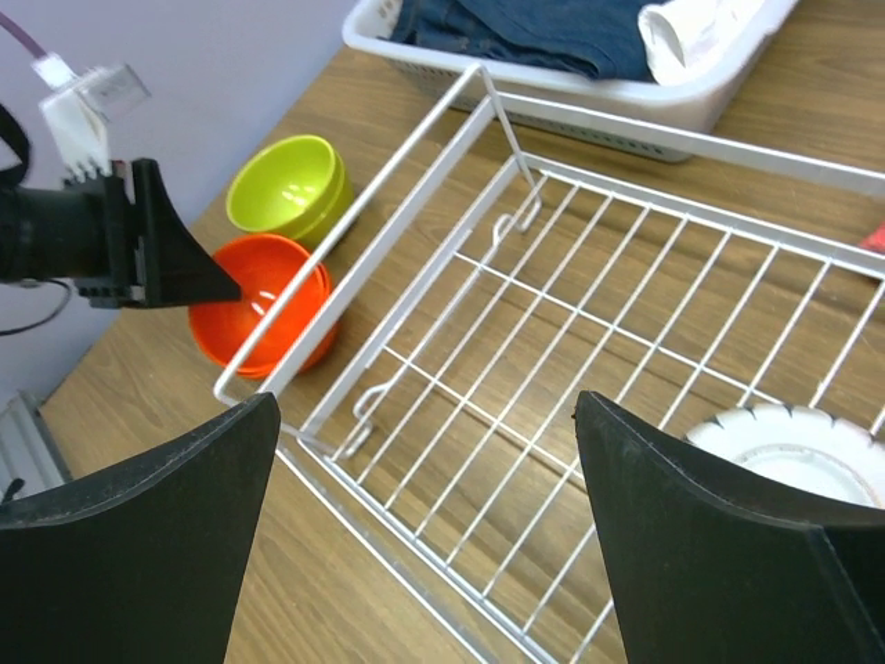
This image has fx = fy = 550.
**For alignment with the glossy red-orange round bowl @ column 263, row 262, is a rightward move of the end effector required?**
No

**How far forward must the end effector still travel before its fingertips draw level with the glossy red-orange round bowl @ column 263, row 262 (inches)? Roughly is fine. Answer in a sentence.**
Ignoring sideways offset, the glossy red-orange round bowl @ column 263, row 262 is ahead of the fingertips along the tool axis by 10 inches.

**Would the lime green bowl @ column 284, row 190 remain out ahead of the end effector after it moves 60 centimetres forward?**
No

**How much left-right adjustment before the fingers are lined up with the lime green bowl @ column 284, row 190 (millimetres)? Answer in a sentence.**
The side offset from the fingertips to the lime green bowl @ column 284, row 190 works out to 147 millimetres left.

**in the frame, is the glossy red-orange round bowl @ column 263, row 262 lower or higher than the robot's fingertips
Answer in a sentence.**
In the frame, the glossy red-orange round bowl @ column 263, row 262 appears higher than the robot's fingertips.

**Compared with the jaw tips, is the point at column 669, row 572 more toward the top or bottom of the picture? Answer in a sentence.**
The point at column 669, row 572 is nearer the bottom of the picture than the jaw tips.

